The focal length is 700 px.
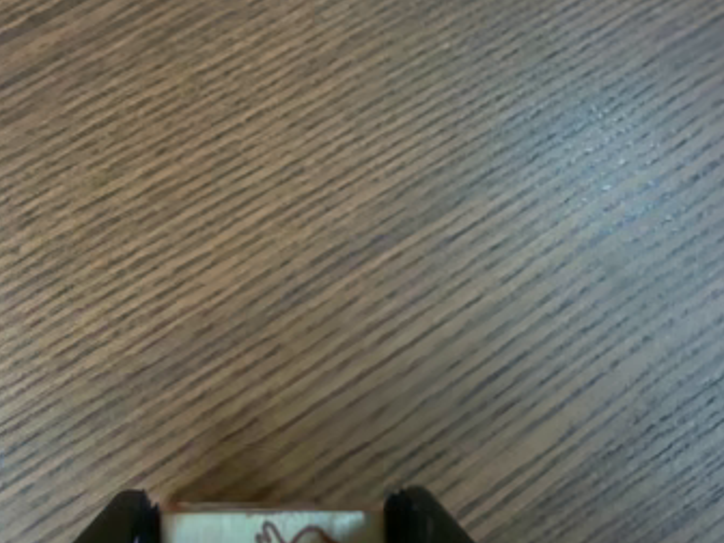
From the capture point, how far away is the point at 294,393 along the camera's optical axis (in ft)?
0.384

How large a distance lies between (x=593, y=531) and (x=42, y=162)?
0.115 m

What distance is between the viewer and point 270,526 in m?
0.081

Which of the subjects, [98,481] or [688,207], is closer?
[98,481]

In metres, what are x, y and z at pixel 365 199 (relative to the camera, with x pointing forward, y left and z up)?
(0.122, 0.000, 0.012)

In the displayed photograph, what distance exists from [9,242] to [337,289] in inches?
2.14

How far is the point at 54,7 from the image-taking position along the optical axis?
0.361 ft

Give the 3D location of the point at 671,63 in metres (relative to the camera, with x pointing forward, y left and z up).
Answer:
(0.139, -0.058, 0.039)

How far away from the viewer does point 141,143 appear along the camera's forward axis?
11.3 cm

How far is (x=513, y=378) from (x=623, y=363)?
0.070ft

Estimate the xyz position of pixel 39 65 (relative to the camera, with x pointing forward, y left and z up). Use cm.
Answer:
(10.9, 5.3, 3.4)

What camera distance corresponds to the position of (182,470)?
0.366 ft

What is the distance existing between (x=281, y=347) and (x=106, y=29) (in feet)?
0.199

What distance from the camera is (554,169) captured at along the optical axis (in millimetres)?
131

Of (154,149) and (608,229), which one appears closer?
(154,149)

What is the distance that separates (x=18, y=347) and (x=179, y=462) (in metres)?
0.032

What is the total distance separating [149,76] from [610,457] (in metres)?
0.105

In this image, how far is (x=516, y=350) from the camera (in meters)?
0.128

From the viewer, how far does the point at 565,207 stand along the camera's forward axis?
0.131 meters

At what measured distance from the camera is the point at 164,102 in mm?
114
